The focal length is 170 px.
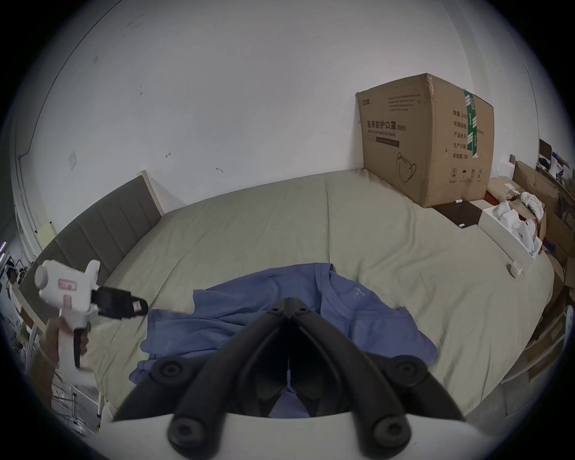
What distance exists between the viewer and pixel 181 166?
95.3cm

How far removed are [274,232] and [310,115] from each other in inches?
30.05

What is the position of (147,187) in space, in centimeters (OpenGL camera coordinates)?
(-102.2, 31.0, -94.2)

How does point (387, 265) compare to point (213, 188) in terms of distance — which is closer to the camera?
point (387, 265)

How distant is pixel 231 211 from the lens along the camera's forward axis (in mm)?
776

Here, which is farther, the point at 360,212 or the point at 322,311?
the point at 360,212

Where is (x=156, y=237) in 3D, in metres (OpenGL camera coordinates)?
(-0.711, -0.039, -0.747)

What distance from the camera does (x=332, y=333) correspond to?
0.225 ft

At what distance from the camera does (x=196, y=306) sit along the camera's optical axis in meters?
0.345

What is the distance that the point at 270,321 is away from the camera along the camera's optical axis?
0.262 ft

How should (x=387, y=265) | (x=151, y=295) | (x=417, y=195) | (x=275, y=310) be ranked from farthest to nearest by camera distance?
(x=417, y=195) → (x=151, y=295) → (x=387, y=265) → (x=275, y=310)

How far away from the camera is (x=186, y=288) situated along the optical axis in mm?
407

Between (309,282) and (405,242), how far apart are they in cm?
28.7

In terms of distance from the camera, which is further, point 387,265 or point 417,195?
point 417,195

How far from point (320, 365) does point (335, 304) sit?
241 mm

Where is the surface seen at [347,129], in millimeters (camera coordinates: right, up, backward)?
(369, 623, -892)

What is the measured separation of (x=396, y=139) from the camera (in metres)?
0.577

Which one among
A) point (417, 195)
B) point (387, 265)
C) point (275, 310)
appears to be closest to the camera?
point (275, 310)

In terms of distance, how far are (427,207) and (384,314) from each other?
20.65 inches

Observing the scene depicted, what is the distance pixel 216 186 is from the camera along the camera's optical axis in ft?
3.449

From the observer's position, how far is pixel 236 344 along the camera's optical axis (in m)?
0.060

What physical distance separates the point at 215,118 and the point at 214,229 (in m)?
0.694

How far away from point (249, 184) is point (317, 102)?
2.203ft
